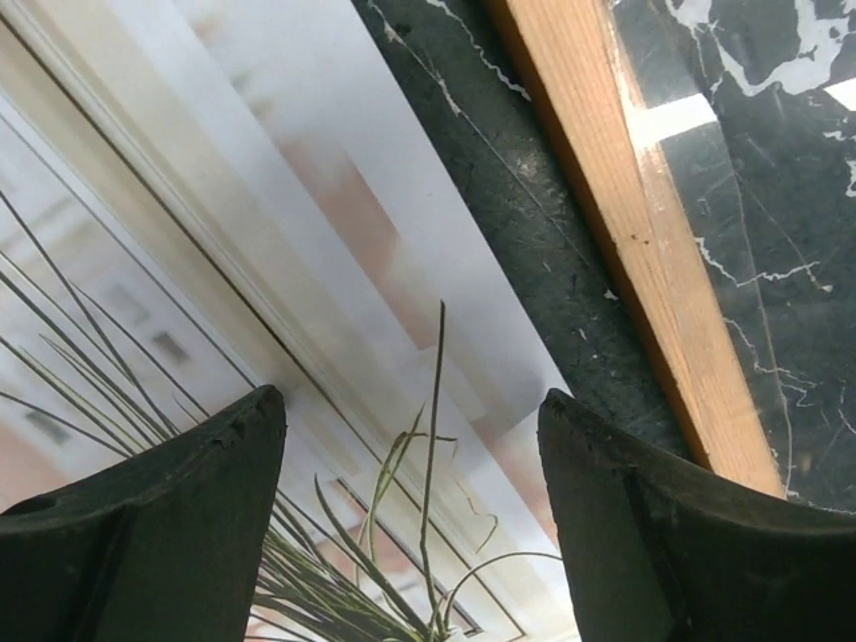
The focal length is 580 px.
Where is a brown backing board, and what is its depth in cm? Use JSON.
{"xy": [557, 32], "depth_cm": 11.0}
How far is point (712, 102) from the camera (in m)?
0.12
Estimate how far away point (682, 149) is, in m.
0.13
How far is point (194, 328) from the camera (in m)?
0.14
